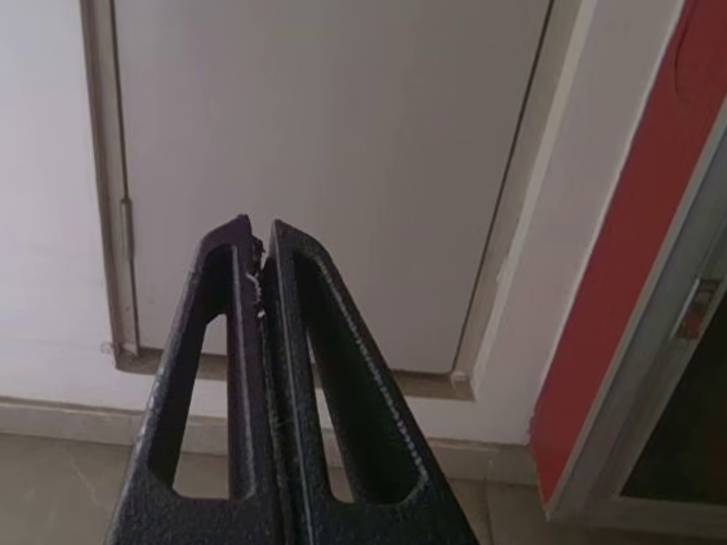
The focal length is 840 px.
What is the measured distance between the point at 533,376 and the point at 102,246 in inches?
26.27

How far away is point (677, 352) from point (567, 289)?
0.203m

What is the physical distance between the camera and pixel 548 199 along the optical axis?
1133 mm

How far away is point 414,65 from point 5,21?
49.2cm

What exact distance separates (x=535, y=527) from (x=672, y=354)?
1.599ft

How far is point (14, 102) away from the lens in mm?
1007

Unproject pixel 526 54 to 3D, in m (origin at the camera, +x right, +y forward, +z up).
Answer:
(0.183, 1.045, 0.255)

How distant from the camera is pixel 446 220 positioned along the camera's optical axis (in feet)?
3.909

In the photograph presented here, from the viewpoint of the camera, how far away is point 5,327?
125.5 cm

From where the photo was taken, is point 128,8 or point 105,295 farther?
point 105,295

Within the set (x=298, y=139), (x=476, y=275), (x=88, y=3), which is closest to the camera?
(x=88, y=3)

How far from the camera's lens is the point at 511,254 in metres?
1.204

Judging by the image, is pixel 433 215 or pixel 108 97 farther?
pixel 433 215

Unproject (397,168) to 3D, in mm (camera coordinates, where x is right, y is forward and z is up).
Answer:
(39, 1133, 138)

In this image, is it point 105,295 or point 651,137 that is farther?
point 105,295

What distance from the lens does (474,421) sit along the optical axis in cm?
139.9

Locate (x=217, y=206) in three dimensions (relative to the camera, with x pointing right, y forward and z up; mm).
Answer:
(-204, 1155, 93)

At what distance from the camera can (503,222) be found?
1.192m

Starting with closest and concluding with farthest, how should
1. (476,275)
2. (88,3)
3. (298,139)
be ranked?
(88,3)
(298,139)
(476,275)

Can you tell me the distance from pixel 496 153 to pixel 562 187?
9.0cm

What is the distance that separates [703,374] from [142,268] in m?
0.742

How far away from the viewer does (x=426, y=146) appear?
1.116 metres

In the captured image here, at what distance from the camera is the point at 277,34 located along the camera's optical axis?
100.6cm
